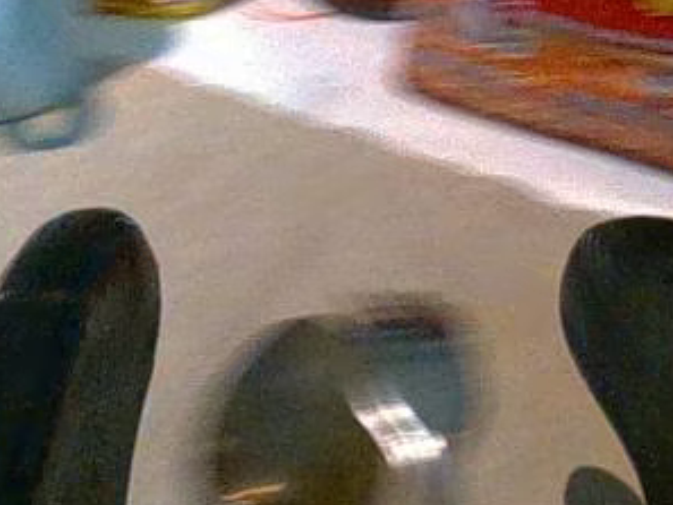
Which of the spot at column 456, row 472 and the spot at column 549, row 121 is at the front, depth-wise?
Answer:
The spot at column 456, row 472, it seems.
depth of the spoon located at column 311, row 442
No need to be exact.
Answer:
The depth is 21cm.
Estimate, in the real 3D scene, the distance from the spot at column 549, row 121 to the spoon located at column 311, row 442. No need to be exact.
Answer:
That's roughly 17cm.
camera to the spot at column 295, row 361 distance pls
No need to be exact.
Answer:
23cm.
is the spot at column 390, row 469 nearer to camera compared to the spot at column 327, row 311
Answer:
yes
